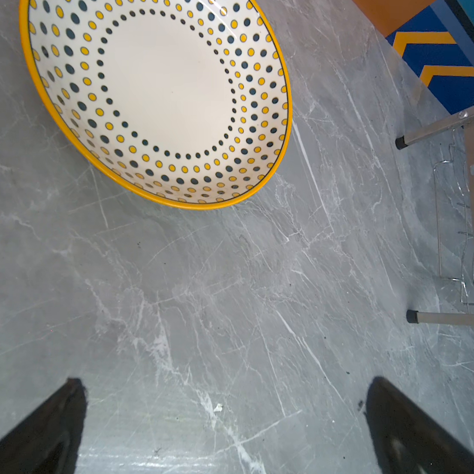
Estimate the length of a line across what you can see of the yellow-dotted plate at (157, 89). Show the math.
Physical span ≈ 19.4 cm
Edges: (39, 93), (288, 93)
Apparent span = 288 − 39 = 249 px
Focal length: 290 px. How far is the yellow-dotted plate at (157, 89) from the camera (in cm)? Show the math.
Distance = focal length × physical span ÷ apparent span = 290 × 19.4 ÷ 249 = 22.6 cm
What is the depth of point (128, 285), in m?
0.207
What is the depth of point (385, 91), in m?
0.426
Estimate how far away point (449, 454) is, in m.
0.065
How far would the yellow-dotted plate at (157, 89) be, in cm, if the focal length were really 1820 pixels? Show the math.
Distance = focal length × physical span ÷ apparent span = 1820 × 19.4 ÷ 249 = 141.8 cm
